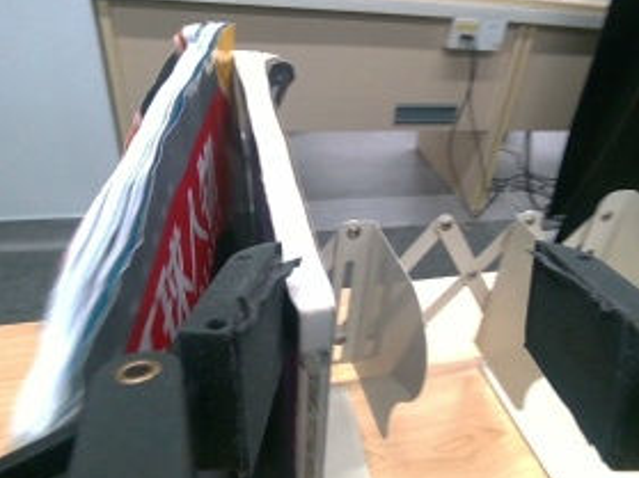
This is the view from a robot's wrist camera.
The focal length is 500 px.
Between pixel (301, 19) and pixel (363, 154), the more distant from the lens is pixel (363, 154).
The estimated distance from pixel (3, 21) to pixel (401, 328) is 134cm.
The distance between the lens and pixel (505, 35) is 150cm.
Pixel (127, 88) lies at roughly 139cm from the camera.
Pixel (401, 328) appears at a camera distance of 29cm.
Pixel (3, 21) appears at a camera distance of 123cm.
The estimated distance from pixel (58, 184) to pixel (363, 154) is 121cm.
Relative to the camera, pixel (58, 184) sits at a depth of 150cm.
